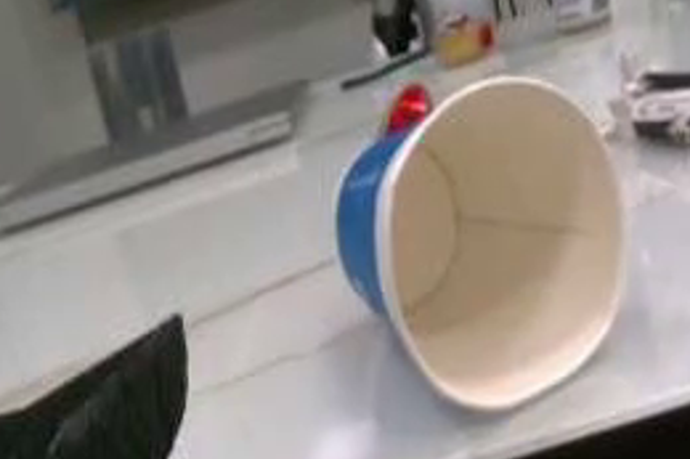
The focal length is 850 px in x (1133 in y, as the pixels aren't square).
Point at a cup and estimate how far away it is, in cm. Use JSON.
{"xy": [481, 221], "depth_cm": 37.0}
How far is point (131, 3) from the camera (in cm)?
249.1
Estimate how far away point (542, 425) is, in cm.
28.6
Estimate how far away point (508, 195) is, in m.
0.34
